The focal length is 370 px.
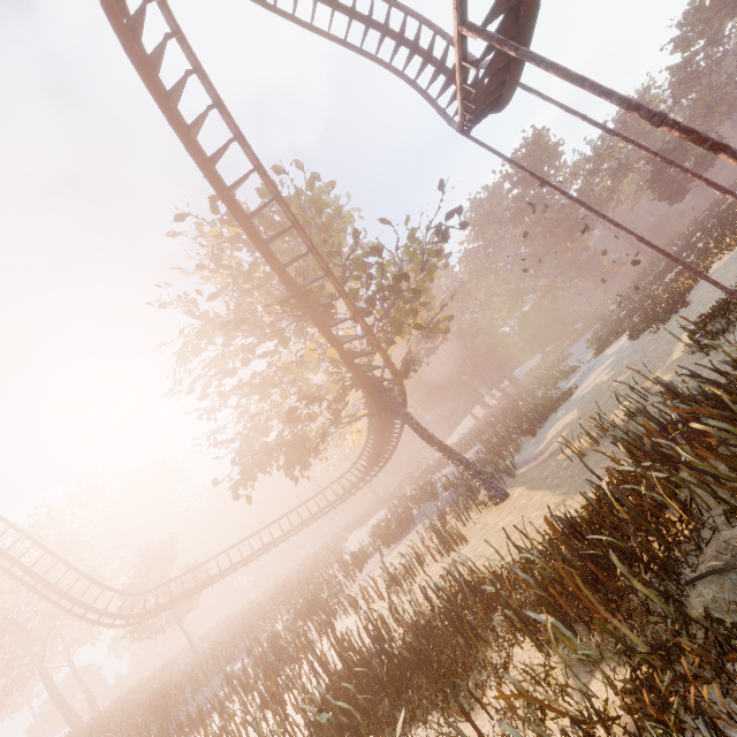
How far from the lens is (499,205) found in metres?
78.1

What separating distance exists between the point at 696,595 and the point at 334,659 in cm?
1184

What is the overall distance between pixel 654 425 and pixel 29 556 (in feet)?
210

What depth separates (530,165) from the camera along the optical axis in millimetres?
55688

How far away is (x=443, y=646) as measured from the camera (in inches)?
345

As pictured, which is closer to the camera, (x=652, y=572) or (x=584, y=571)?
(x=652, y=572)

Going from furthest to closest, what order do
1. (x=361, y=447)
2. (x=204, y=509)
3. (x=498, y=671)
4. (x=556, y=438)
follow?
(x=361, y=447), (x=204, y=509), (x=556, y=438), (x=498, y=671)

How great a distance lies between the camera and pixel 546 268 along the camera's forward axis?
7831 centimetres

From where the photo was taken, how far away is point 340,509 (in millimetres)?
73062

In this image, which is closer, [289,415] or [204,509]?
[289,415]

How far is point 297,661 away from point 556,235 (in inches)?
2423

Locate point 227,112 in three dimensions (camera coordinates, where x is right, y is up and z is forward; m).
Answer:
(-3.94, 7.15, 10.29)

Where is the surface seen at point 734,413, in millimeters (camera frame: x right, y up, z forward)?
(6480, -806, 6531)

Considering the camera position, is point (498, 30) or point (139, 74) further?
point (139, 74)

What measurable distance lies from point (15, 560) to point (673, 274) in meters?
51.0

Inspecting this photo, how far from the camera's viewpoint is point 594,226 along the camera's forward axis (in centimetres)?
5594

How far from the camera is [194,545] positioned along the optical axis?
213 ft

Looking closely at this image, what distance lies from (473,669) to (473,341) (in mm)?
54248

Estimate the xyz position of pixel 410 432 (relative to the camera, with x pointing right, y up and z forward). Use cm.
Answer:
(700, -1065, 6141)

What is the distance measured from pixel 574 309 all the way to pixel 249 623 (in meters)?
79.3

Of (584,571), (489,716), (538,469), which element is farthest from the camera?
(538,469)

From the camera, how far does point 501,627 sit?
7797mm

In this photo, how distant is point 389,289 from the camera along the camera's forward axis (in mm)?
16406
